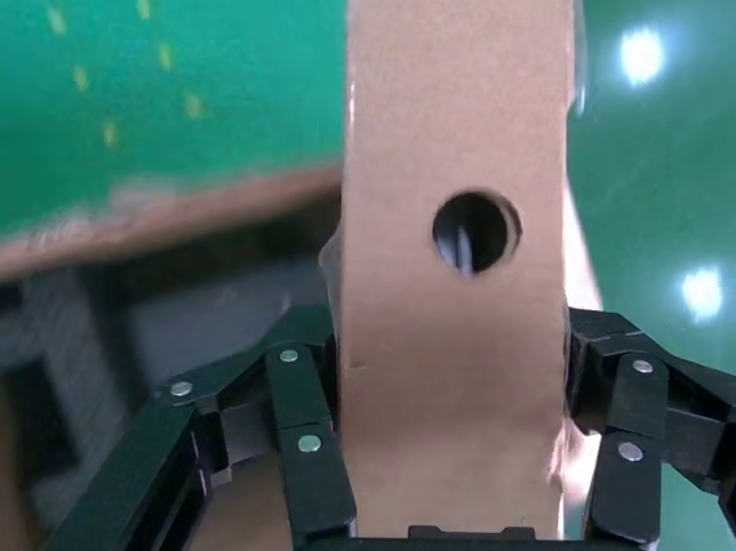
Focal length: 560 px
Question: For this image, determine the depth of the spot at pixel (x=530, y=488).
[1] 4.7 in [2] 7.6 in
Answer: 1

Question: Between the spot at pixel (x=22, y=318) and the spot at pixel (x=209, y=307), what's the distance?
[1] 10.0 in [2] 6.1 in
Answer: 2

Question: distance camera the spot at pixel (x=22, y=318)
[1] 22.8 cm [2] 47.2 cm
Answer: 2

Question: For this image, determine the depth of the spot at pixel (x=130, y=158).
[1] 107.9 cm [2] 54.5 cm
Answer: 2

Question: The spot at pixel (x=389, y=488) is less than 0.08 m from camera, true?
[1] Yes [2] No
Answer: 2

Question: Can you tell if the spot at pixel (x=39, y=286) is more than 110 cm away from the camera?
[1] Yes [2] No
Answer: 2

